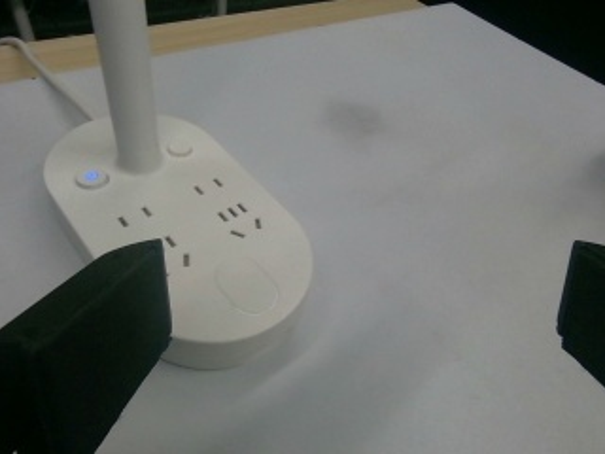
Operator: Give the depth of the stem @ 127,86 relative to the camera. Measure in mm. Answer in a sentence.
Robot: The depth of the stem @ 127,86 is 199 mm.
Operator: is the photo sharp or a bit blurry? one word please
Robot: blurry
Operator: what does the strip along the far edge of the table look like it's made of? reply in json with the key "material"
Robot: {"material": "wood"}
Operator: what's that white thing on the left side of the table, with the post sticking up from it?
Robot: it's a rounded white base with power sockets and buttons on top.
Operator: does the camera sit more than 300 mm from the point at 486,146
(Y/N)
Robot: Y
